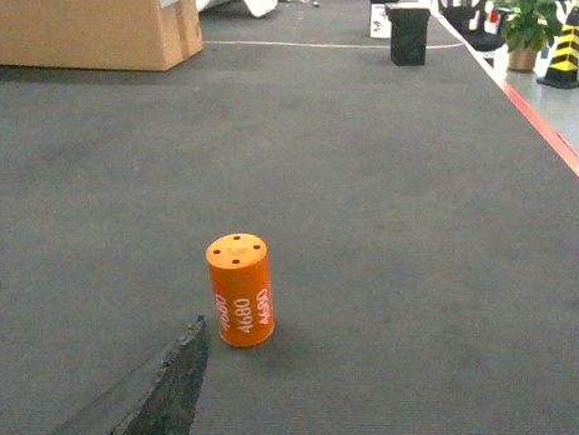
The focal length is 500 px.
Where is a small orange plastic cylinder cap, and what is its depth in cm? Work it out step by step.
Position in the image: (235, 256)
Edge pixels: (234, 234), (248, 347)
Apparent span = √((248 − 234)² + (347 − 234)²) = 114 px
Physical span ≈ 9.0 cm
Distance = focal length × physical span ÷ apparent span = 500 × 9.0 ÷ 114 = 39.5 cm
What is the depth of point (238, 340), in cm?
39.4
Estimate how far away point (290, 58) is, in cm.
129.7
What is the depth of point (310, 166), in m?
0.713
